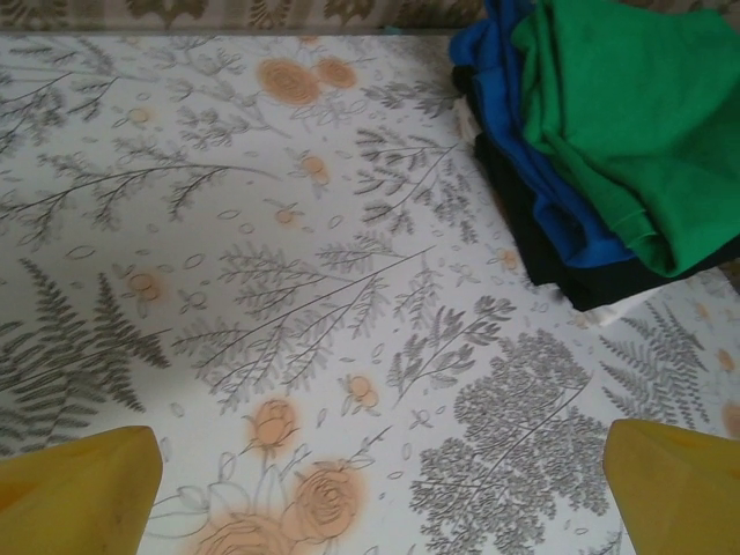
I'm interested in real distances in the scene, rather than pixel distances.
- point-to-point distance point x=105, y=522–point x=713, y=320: 45.7 cm
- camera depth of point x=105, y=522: 7.7 cm
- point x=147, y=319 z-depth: 18.9 cm
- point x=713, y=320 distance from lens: 38.3 cm
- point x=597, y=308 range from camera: 30.5 cm
